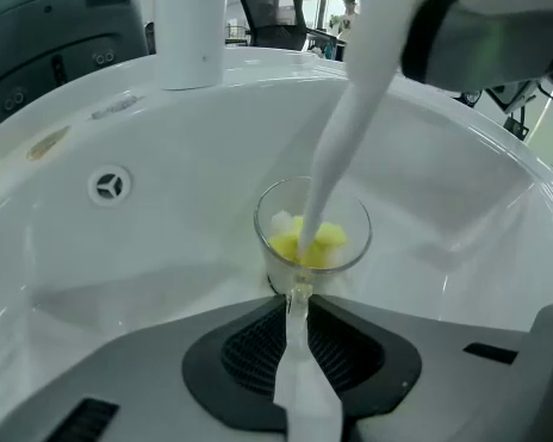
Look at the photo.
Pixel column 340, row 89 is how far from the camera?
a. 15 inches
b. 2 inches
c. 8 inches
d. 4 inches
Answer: c.
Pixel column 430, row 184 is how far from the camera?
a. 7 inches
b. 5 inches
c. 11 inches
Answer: a.
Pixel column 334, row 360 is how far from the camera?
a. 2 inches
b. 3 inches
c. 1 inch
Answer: b.
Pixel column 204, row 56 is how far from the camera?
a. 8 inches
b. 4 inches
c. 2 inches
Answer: b.
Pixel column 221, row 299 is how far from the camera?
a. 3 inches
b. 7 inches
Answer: b.
